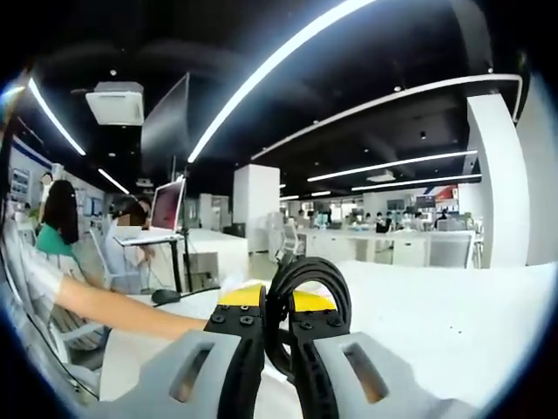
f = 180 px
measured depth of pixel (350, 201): 5.2 m
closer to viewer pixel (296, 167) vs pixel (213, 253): pixel (213, 253)
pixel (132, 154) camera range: 3.4 m
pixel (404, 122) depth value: 2.4 m
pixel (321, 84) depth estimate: 2.1 m
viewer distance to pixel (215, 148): 4.3 m
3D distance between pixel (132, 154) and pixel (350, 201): 6.2 m
